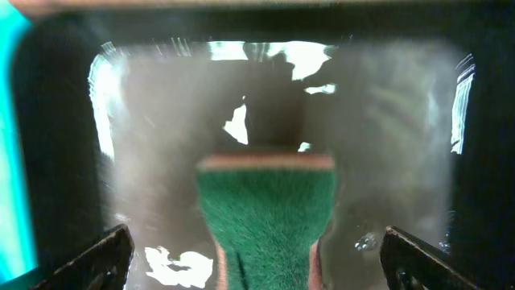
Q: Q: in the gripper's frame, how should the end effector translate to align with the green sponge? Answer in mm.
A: Right 5 mm, up 13 mm
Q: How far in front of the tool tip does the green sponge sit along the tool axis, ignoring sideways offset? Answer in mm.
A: 11 mm
